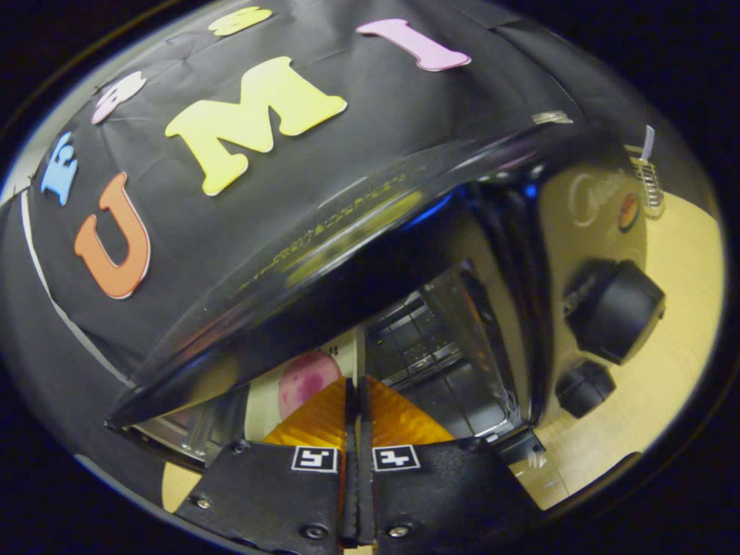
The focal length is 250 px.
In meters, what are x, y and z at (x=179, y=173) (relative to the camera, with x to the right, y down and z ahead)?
(-0.385, -0.249, 0.351)

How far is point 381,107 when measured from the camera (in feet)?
1.210

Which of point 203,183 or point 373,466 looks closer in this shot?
point 373,466

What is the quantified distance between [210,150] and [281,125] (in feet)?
0.504

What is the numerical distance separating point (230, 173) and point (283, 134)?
5.17 inches

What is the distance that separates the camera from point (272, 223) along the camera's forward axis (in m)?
0.432

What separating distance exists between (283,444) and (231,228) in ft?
1.509

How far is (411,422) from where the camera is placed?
9.1cm

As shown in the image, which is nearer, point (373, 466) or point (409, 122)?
point (373, 466)

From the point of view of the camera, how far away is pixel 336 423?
0.091 meters

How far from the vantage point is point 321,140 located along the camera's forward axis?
15.09 inches

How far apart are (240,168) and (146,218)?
258mm

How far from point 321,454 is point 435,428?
5.0cm

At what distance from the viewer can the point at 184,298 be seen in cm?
44.1

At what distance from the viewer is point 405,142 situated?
0.404 meters

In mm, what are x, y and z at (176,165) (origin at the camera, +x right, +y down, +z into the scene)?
(-392, -270, 343)

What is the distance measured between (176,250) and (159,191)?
0.159 m

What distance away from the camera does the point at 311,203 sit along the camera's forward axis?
16.71 inches

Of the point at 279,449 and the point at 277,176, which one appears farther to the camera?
the point at 277,176

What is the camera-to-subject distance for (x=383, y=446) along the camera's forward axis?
0.241ft

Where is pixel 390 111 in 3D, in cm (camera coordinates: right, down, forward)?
(4.6, -36.2, 37.4)
